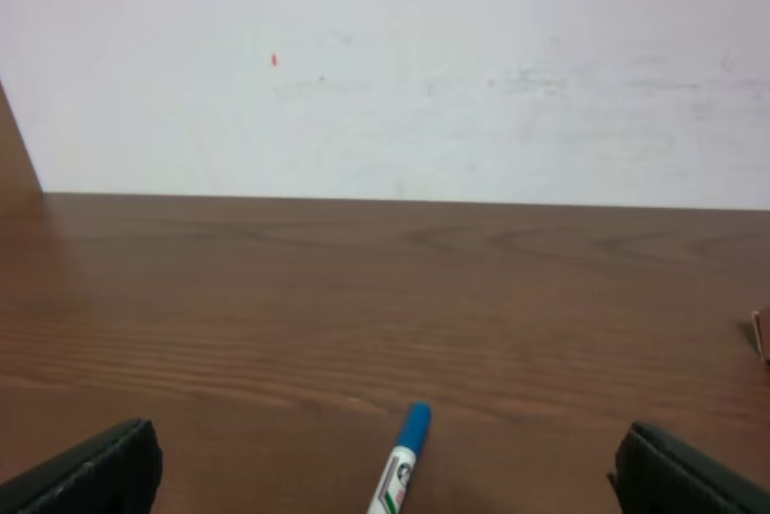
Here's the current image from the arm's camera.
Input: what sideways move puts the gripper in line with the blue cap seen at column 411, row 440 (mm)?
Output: 17 millimetres to the right.
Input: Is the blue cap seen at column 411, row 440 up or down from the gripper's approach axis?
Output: Down.
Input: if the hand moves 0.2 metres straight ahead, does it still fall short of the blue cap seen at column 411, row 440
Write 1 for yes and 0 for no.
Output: 0
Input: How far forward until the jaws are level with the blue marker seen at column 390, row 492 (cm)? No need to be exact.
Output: 11 centimetres.
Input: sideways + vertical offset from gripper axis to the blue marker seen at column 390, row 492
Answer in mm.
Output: 4 millimetres to the right, 143 millimetres down.
